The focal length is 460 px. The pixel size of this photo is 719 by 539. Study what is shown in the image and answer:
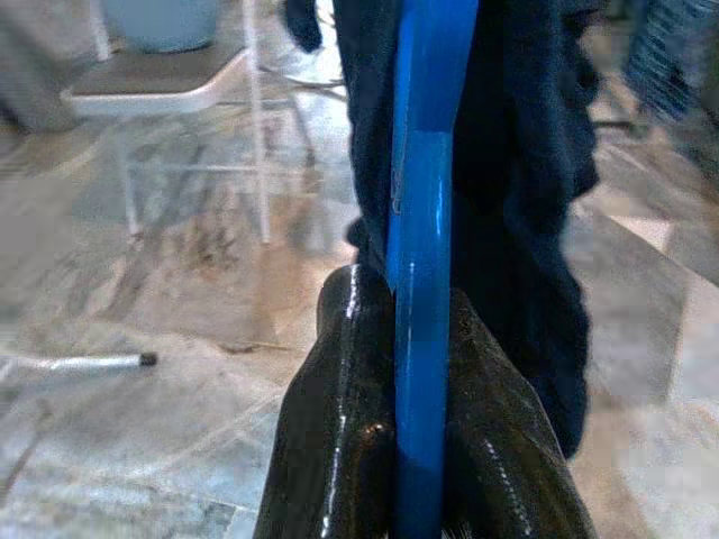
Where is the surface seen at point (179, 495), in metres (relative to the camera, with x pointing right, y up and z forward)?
(-0.306, -0.378, 0.756)

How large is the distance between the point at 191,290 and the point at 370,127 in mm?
1009

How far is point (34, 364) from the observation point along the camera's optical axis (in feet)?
2.745

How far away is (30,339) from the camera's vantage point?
1.009 m

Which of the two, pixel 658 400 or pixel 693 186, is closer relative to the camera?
pixel 658 400

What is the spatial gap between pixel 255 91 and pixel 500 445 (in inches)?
41.52

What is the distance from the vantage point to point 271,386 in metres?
0.860

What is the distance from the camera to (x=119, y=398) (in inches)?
34.88

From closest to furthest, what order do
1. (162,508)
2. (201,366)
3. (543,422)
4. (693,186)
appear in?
(543,422), (162,508), (201,366), (693,186)

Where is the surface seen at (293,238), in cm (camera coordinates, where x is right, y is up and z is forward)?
(-16.8, 7.1, 110.7)

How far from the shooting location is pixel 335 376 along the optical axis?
2.49 inches

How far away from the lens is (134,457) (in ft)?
2.645

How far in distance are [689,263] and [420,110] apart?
1.116 metres

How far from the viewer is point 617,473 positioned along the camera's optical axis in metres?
0.723

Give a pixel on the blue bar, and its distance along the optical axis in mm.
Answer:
[421,282], 62 mm

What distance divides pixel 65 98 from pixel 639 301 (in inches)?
47.91

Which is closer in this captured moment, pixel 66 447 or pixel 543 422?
pixel 543 422

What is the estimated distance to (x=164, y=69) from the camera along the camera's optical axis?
936 mm
